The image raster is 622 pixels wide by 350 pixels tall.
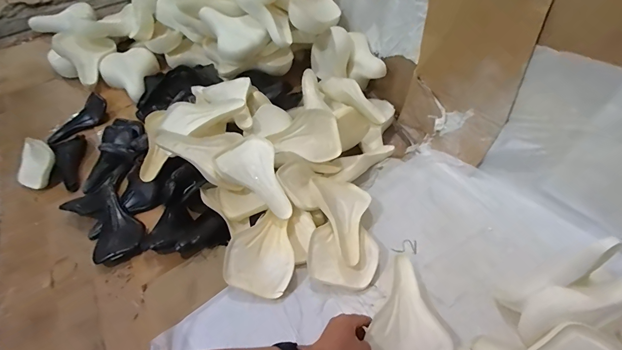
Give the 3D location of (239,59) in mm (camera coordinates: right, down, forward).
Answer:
(-239, -383, 1109)

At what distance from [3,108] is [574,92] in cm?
184.5

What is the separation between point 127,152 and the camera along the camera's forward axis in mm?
981

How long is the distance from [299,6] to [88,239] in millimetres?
914

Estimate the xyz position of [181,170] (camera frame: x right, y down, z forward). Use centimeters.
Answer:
(-33.5, -1.2, 86.0)

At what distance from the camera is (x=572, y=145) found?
2.140 ft

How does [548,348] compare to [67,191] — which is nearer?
[548,348]

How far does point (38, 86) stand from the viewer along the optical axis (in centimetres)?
131.7

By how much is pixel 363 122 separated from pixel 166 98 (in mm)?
705

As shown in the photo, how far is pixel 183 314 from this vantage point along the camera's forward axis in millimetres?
648

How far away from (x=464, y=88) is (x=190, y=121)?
669mm

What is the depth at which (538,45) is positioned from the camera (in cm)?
62.1

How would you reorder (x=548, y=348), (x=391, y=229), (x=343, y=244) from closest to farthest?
(x=548, y=348), (x=343, y=244), (x=391, y=229)

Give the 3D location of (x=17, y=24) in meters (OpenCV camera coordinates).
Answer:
(-1.361, -0.697, 1.548)

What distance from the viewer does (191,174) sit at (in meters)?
0.858

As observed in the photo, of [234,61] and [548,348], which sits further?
[234,61]

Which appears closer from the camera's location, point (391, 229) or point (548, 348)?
point (548, 348)

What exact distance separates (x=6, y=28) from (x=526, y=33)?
208.0cm

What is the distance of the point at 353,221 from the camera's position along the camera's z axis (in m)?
0.681

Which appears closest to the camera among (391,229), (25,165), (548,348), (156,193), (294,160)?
(548,348)

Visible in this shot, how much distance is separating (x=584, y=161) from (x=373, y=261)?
0.452 metres

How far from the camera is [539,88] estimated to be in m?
0.652

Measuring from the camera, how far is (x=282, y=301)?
634mm
